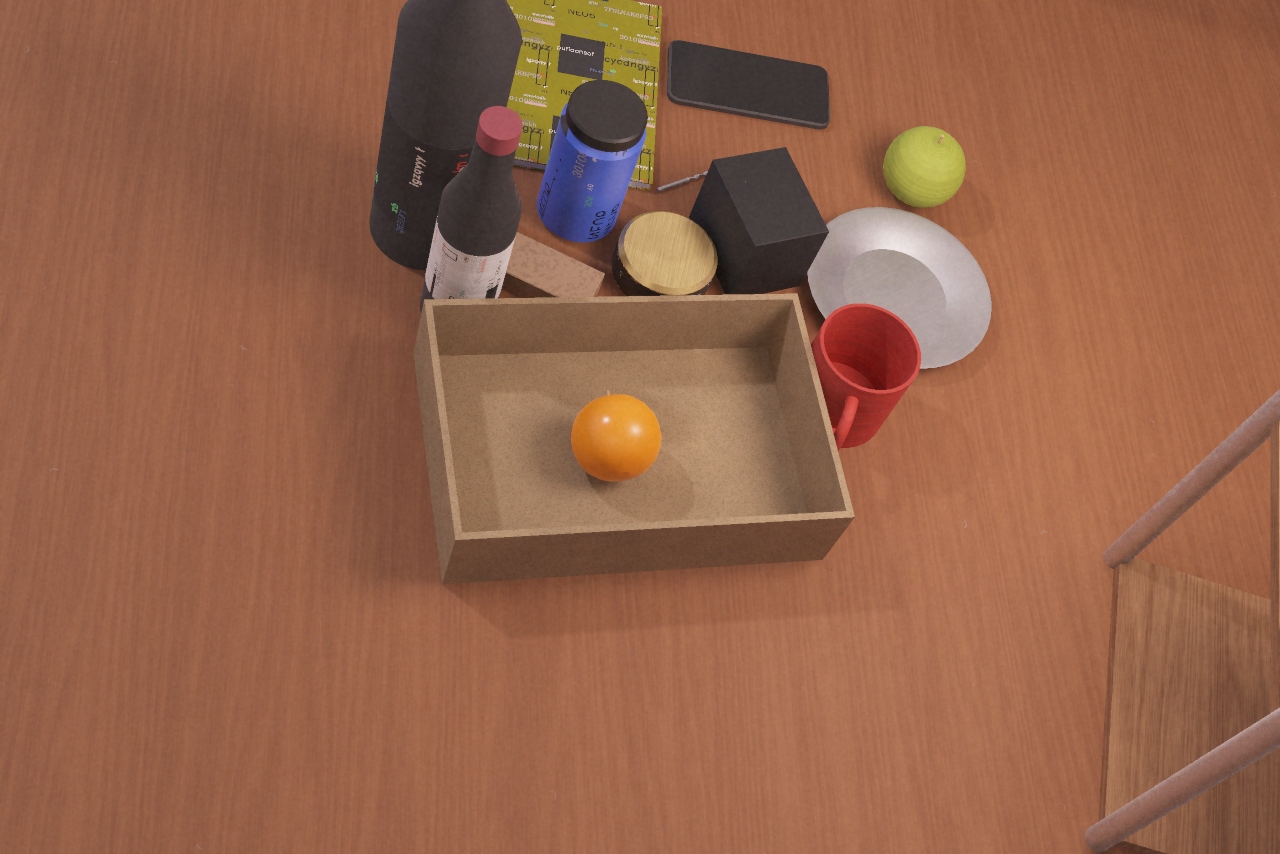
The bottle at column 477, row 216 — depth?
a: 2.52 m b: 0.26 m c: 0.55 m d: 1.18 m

d: 1.18 m

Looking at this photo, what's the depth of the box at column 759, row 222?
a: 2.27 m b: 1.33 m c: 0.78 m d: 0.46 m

b: 1.33 m

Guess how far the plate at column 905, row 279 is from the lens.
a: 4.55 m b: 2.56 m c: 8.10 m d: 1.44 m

d: 1.44 m

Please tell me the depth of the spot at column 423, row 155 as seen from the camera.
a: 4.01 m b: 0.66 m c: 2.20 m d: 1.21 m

d: 1.21 m

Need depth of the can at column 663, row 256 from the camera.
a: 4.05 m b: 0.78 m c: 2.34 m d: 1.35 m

d: 1.35 m

